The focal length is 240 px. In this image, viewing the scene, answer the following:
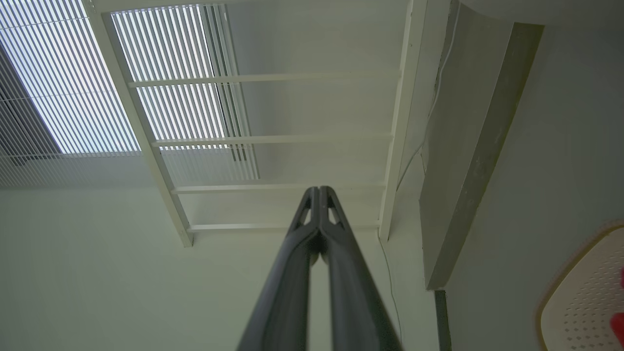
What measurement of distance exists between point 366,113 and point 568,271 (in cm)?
77.3

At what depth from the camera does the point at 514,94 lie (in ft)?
1.804

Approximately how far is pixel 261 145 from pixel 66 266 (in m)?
1.043

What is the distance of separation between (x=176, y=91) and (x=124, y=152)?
1.883 ft

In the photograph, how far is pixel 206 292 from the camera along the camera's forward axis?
3.153 ft

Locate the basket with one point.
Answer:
(584,297)

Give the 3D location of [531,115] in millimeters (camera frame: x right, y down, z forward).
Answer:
(505, -137, 528)

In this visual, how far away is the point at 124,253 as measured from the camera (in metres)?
1.027

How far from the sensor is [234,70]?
31.35 inches

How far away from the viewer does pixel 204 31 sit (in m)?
0.728

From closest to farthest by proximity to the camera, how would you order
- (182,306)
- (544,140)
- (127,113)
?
(544,140), (127,113), (182,306)

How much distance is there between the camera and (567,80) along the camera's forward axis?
44.0cm

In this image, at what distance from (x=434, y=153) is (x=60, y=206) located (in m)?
1.709

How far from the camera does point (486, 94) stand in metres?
0.575

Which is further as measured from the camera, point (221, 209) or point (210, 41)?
point (221, 209)

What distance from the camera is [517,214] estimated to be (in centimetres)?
58.0

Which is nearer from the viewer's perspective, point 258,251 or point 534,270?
point 534,270

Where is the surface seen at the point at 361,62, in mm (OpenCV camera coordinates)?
(183, -416, 872)
